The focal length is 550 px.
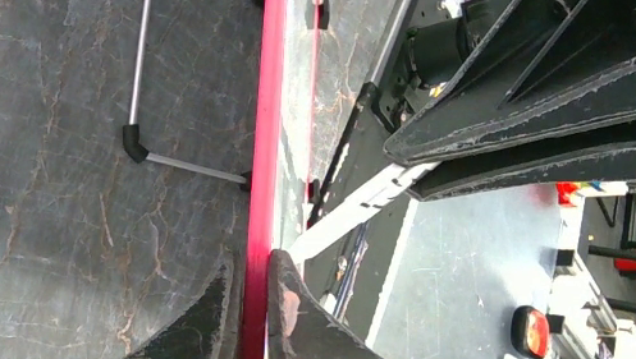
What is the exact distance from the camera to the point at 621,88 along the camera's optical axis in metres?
0.150

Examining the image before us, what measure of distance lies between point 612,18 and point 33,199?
286 mm

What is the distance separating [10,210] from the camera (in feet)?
0.953

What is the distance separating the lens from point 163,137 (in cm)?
37.2

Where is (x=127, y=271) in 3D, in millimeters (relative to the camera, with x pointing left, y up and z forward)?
(123, -59, 343)

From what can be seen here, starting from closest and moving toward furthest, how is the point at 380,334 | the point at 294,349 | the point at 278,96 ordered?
the point at 294,349
the point at 278,96
the point at 380,334

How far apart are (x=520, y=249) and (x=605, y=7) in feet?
2.205

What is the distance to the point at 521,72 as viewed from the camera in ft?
0.603

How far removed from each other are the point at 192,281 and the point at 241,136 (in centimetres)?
11.9

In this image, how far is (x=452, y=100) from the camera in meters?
0.189

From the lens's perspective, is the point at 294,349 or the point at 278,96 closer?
the point at 294,349

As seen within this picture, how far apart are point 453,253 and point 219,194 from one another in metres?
0.350

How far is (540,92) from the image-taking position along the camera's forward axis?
173 mm

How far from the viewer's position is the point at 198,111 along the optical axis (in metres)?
0.397

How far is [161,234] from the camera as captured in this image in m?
0.364

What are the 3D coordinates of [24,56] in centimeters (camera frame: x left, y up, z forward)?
(16.9, 7.1, 30.3)

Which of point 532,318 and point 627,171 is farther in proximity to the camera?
point 532,318

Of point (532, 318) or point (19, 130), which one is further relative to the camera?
point (532, 318)

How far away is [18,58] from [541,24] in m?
0.268

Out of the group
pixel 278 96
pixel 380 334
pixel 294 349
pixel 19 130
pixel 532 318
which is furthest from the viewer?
pixel 532 318

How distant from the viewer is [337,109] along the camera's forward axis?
52.0 centimetres

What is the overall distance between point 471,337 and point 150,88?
0.494 metres

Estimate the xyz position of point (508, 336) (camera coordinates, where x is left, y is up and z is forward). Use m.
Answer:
(-0.248, -0.208, 0.750)
